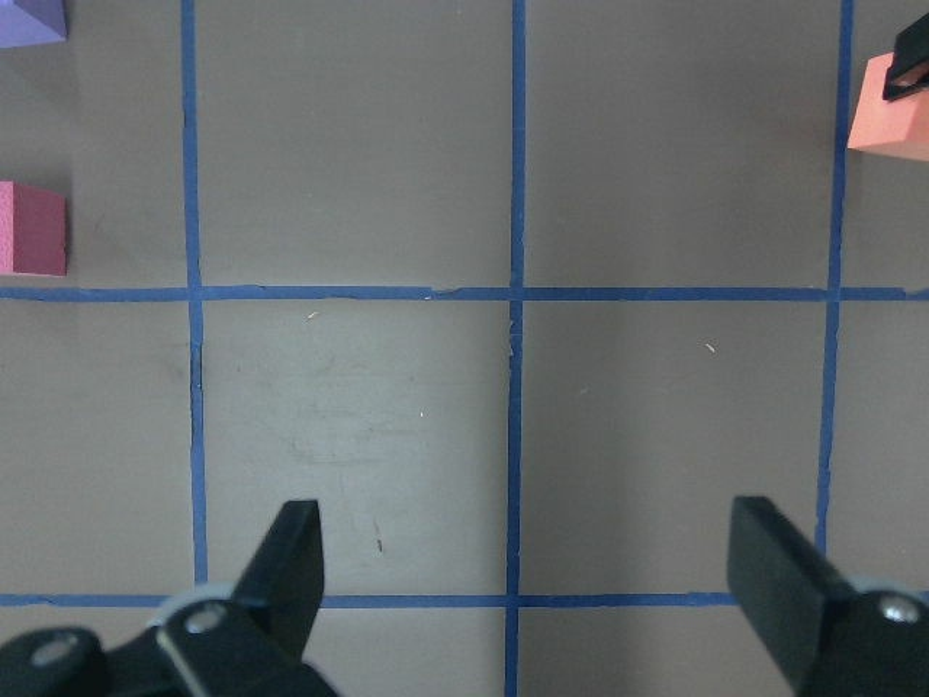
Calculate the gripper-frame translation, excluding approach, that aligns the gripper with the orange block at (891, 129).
Right by 9.4 inches, up by 4.6 inches.
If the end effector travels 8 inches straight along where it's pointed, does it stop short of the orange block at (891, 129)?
Yes.
